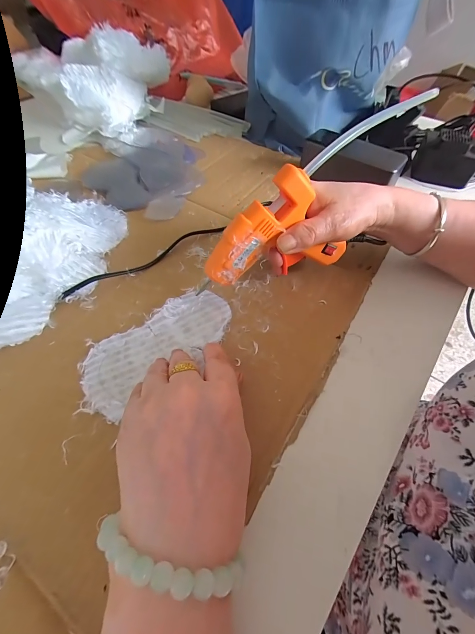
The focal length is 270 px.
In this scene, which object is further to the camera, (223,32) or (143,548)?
(223,32)

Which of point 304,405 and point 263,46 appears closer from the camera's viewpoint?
point 304,405

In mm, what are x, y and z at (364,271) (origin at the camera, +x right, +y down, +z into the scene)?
(143, -51, 311)

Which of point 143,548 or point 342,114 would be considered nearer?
point 143,548

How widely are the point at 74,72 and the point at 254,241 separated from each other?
49.9 centimetres

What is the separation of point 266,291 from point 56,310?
0.205m

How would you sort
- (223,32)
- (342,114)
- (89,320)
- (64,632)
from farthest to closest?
(223,32) → (342,114) → (89,320) → (64,632)

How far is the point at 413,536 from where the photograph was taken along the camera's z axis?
15.6cm

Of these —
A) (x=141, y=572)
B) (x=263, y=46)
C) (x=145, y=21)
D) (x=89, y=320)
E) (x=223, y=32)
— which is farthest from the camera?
(x=223, y=32)

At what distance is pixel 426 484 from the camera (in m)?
0.169

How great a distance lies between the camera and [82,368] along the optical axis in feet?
0.758

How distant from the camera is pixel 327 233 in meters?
0.233

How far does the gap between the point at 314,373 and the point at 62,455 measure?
203 millimetres

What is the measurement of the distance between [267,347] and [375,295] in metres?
0.187

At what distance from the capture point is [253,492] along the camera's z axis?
0.615 ft

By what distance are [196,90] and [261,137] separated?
199mm

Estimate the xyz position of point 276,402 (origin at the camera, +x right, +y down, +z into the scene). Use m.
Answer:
(0.032, 0.069, 0.222)

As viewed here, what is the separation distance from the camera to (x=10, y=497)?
18.2cm

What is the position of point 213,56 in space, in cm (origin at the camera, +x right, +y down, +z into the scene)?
(-5.9, -65.5, 69.2)

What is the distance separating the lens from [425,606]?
0.419 feet

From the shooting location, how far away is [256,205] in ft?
0.735

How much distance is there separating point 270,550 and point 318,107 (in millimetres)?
543

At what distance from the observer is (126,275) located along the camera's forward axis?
0.964 ft
